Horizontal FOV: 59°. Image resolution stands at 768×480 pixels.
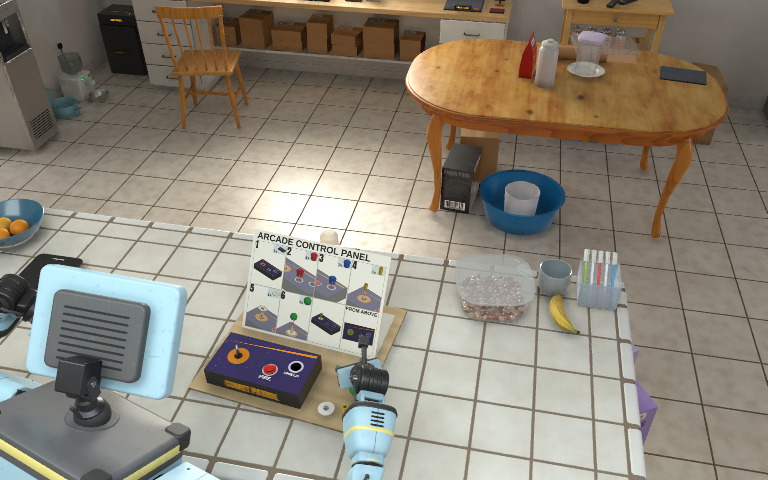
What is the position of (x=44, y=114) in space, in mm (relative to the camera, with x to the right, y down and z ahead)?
(-2370, -876, 4735)

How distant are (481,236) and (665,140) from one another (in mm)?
1103

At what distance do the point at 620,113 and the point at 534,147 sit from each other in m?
1.24

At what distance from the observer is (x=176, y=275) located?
2238mm

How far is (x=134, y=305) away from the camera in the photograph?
1.31 metres

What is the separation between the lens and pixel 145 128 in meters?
4.97

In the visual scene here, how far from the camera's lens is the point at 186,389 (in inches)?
73.21

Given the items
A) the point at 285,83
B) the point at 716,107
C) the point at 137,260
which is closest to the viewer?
the point at 137,260

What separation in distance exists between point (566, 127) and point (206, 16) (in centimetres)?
243.3

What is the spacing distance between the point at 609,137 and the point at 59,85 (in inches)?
167.34

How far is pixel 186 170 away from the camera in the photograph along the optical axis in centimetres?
450.8

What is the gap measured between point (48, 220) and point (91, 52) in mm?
3791

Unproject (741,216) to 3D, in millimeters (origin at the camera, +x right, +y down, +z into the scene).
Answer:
(2147, -141, 4073)

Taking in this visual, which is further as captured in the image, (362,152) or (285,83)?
(285,83)

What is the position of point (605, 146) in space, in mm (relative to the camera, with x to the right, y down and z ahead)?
(1548, -653, 4740)

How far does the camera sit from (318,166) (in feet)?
14.90

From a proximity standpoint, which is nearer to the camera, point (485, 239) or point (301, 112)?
point (485, 239)

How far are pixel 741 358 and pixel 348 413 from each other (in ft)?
7.92

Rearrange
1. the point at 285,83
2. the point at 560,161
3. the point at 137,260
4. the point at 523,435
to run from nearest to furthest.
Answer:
the point at 523,435, the point at 137,260, the point at 560,161, the point at 285,83

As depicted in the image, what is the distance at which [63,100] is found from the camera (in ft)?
17.04

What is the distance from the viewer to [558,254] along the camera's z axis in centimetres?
379.3

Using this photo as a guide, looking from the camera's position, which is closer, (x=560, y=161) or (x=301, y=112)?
(x=560, y=161)

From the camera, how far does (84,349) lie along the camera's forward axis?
132.1 centimetres
